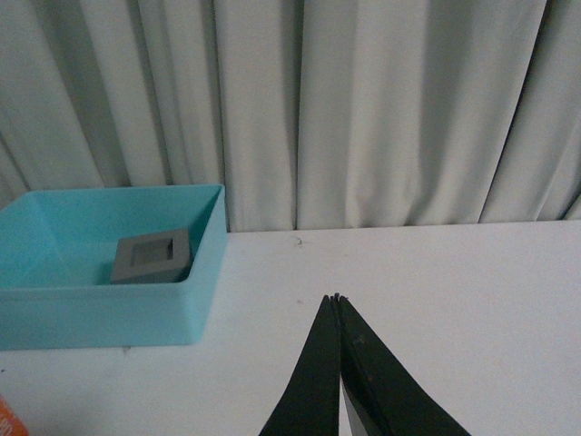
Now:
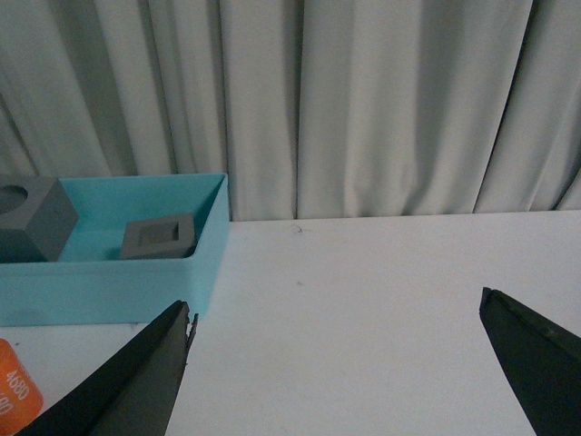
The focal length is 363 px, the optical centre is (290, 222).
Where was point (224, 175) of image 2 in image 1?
[221, 187]
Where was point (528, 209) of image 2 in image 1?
[536, 219]
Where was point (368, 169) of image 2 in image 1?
[370, 178]
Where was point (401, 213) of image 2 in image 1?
[405, 223]
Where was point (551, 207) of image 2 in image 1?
[559, 217]
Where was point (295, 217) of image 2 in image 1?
[295, 228]
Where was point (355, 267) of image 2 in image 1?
[358, 282]
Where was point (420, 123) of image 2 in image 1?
[425, 130]
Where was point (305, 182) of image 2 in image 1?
[305, 192]
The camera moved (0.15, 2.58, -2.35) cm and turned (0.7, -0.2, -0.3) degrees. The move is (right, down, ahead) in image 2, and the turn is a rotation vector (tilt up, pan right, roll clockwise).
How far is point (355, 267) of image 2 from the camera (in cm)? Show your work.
In image 1: (358, 282)
Lens distortion: small
Without the rotation = (358, 282) rotated by (-0.7, 0.2, 0.3) degrees = (359, 287)
Parallax in y = 287 − 267 = 20 px
Pixels from centre = 287 − 222 = 65 px
Depth = (focal length × move down − pixels from centre × move ahead) ÷ parallax = (363 × 2.58 − 65 × (-2.35)) ÷ 20 = (936.54 − (-152.75)) ÷ 20 = 1089.29 ÷ 20 = 54.5 cm
